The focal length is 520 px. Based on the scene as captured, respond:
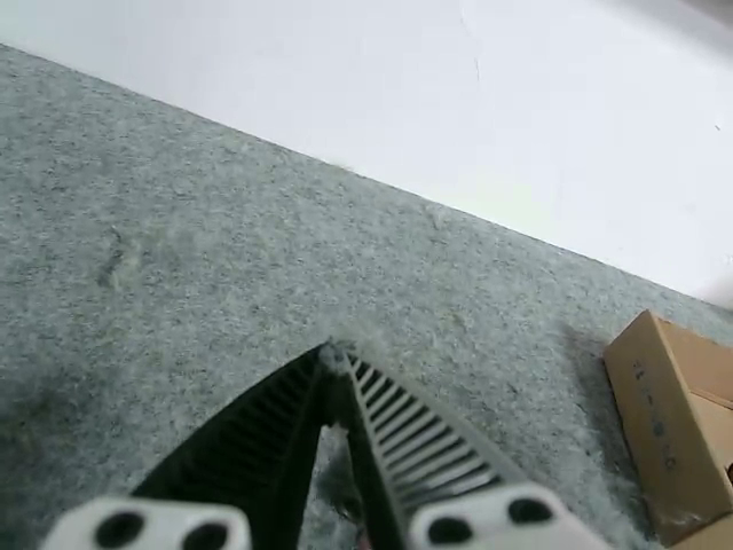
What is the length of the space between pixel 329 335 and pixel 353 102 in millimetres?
219

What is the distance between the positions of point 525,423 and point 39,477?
0.24m

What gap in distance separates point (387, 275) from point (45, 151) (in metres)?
0.23

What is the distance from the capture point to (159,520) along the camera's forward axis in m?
0.07

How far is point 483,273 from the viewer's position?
0.42 metres

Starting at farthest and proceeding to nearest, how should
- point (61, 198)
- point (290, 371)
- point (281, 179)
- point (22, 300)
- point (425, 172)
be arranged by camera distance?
point (425, 172), point (281, 179), point (61, 198), point (22, 300), point (290, 371)

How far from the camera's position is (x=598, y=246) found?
20.07 inches

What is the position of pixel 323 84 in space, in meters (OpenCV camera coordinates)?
(-0.034, -0.154, 0.418)

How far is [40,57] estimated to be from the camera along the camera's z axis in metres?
0.41

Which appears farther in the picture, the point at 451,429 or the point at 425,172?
the point at 425,172

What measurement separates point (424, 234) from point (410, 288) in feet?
0.26

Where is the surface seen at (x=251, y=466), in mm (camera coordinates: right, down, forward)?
(-19, 32, 87)

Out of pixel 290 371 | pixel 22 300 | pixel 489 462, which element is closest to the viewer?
pixel 489 462

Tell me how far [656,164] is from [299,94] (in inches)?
12.40

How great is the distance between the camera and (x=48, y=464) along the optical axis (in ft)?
0.63

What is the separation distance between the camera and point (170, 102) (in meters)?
0.43

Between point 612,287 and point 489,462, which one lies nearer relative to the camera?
point 489,462

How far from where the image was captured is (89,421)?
20.9 cm

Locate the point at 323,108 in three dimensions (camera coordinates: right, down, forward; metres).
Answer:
(-0.035, -0.139, 0.430)

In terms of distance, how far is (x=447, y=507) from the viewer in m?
0.07

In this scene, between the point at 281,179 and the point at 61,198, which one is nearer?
the point at 61,198

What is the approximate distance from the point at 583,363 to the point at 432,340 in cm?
12.5

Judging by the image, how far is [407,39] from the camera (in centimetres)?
39.6
